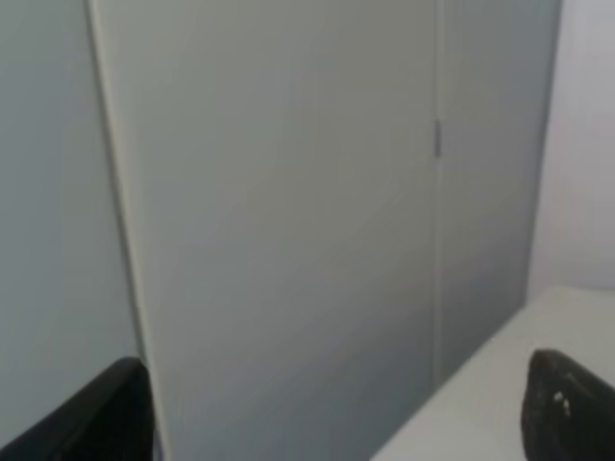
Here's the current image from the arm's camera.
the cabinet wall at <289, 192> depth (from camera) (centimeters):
53.7
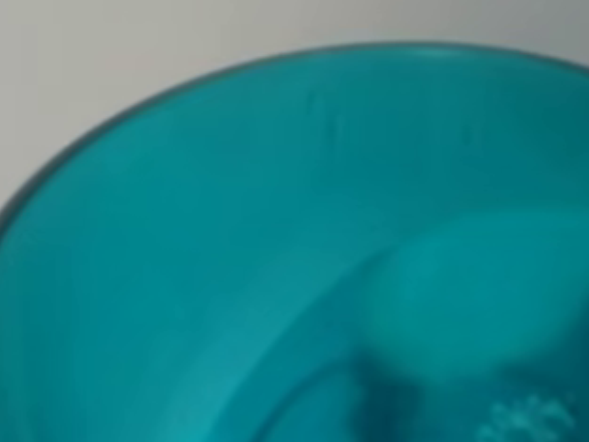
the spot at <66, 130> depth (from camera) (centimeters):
39.0
